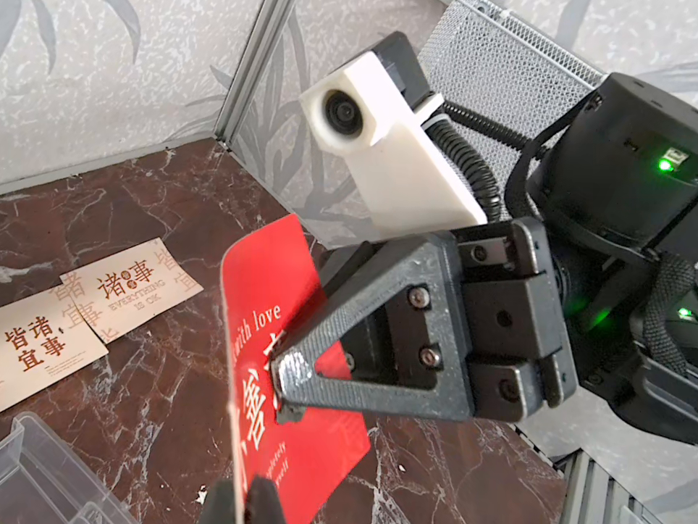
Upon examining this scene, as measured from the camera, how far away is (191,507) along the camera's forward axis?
1.416 ft

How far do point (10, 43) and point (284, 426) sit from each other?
50.3 cm

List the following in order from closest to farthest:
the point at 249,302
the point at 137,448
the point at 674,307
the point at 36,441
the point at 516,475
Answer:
the point at 249,302 → the point at 674,307 → the point at 36,441 → the point at 137,448 → the point at 516,475

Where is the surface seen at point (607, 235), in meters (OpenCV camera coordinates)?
(0.109, -0.012, 0.244)

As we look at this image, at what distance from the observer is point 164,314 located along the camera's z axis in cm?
53.6

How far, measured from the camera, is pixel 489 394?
7.87 inches

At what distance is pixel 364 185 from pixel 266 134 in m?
0.689

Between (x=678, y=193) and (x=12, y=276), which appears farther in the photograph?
(x=12, y=276)

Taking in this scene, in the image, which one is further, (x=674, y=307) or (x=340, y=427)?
(x=674, y=307)

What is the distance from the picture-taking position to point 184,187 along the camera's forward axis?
0.697 m

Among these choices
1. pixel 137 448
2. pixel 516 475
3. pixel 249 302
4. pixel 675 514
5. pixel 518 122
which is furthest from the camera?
pixel 675 514

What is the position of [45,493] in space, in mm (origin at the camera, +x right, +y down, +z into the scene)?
(-246, 177, 365)

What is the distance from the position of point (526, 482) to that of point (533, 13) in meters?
0.544

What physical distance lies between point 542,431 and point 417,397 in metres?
0.695

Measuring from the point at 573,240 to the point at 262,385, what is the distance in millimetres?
161

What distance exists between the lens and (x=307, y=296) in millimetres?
186

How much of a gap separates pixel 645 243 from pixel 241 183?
2.050 feet

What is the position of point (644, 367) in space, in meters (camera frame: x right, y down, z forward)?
(0.127, 0.042, 0.256)

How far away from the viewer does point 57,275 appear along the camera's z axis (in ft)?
1.596

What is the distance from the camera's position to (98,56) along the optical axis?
0.547 metres

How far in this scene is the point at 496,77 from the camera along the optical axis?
635 millimetres

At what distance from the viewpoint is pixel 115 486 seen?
405mm
